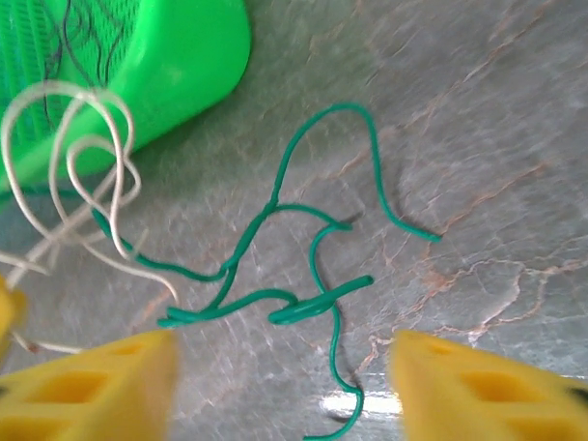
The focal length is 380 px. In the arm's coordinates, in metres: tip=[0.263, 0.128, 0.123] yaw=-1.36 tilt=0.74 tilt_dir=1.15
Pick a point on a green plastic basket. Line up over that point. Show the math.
Green plastic basket: pixel (161, 40)
Where the gripper would land: (417, 272)
Gap right in the image ≈ -0.065 m
Gap up in the image ≈ 0.094 m
Image right, in the arm's axes = (cos(yaw), sin(yaw)) = (cos(-1.36), sin(-1.36)) = (0.209, -0.978)
Image up, in the arm's axes = (-sin(yaw), cos(yaw)) = (0.978, 0.209)
Move = gap right × image right + gap up × image up = -0.065 × (0.209, -0.978) + 0.094 × (0.978, 0.209) = (0.078, 0.083) m
Target = tip + move = (0.263, 0.128) + (0.078, 0.083) = (0.341, 0.211) m
Length of the move = √(0.078² + 0.083²) = 0.114 m
Lined up already (within 0.02 m)? 0.114 ≥ 0.02, so no
